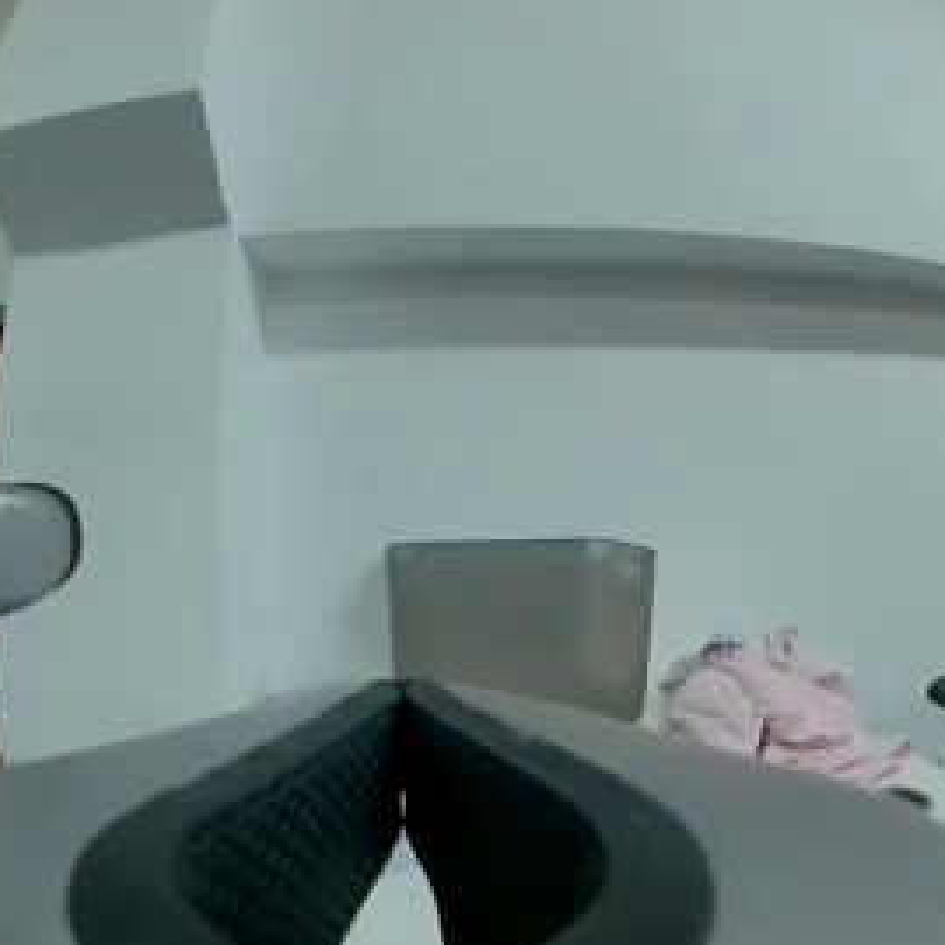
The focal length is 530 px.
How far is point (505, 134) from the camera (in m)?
0.774
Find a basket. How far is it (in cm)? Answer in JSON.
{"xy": [516, 624], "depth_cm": 63.1}
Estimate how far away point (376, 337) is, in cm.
90.6
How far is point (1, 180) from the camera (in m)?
0.664
